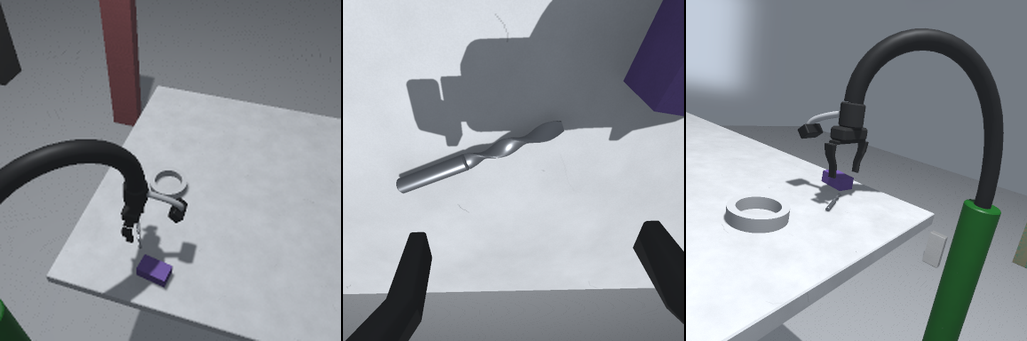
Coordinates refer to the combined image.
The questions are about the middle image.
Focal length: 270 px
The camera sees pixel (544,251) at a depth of 8.6 in.
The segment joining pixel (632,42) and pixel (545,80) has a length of 1.5 in.
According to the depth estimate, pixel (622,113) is 5.7 in from the camera.
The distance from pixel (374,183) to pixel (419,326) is 103.5 in.
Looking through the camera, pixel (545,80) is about 5.1 in away.
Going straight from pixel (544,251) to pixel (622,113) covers 4.8 in.
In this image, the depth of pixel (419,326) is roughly 90.6 in.
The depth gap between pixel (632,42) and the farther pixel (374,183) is 1.5 in.
